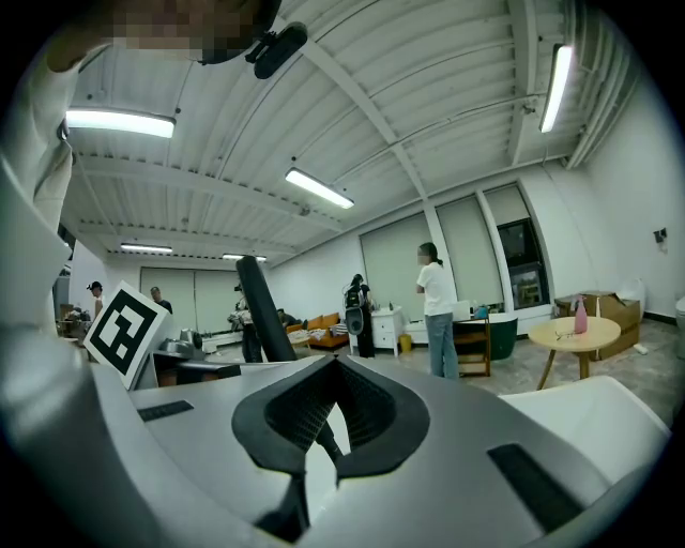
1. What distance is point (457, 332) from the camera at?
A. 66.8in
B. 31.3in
A. 66.8in
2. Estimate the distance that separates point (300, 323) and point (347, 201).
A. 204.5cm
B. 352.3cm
B. 352.3cm
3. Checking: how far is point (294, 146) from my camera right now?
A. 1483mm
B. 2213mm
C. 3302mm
A. 1483mm
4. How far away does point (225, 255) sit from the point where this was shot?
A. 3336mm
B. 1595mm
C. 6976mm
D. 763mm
A. 3336mm
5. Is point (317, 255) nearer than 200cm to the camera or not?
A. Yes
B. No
B. No
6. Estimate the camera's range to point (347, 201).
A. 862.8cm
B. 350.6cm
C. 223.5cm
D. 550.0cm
C. 223.5cm
